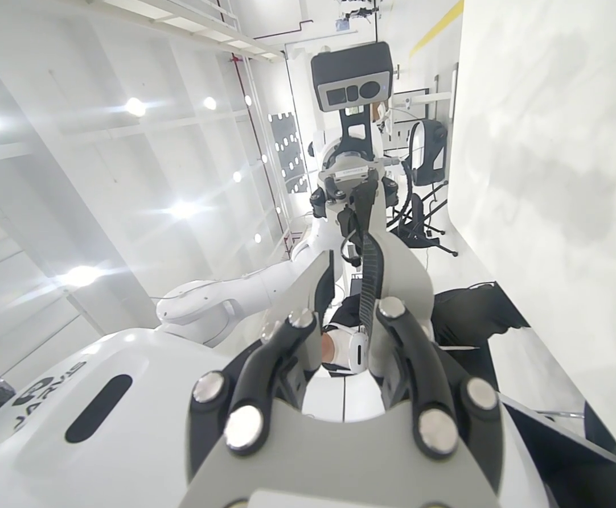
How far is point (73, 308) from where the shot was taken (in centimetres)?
322.6

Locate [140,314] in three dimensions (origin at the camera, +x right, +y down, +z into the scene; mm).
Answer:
(-2349, 873, 4073)

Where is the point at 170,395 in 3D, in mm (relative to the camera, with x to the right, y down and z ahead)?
(-164, 173, 344)

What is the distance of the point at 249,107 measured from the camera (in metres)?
6.890

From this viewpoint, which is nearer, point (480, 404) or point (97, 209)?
point (480, 404)

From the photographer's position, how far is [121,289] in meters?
3.795

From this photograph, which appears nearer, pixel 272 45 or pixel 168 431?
pixel 168 431

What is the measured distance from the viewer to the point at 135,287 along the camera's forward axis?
395.8 cm

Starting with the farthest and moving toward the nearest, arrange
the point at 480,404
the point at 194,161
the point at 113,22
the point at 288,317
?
the point at 194,161
the point at 113,22
the point at 288,317
the point at 480,404

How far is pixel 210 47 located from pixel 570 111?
7.598 m

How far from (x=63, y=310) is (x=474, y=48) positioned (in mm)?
4042

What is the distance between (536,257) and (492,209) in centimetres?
12.9

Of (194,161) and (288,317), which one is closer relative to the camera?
(288,317)

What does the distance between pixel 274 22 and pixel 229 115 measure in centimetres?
236.7

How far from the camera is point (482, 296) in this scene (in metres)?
0.794

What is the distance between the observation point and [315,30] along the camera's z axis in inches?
231.78

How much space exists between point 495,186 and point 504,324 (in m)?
0.616

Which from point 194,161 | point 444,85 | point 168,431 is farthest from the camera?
point 194,161

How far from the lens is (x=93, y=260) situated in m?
3.459

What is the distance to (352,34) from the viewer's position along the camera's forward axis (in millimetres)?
5631

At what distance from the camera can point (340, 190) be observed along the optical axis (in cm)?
26.4

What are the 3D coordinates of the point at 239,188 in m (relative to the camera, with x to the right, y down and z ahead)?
(-1.594, -1.627, 6.485)

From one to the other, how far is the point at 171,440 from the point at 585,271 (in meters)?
0.472
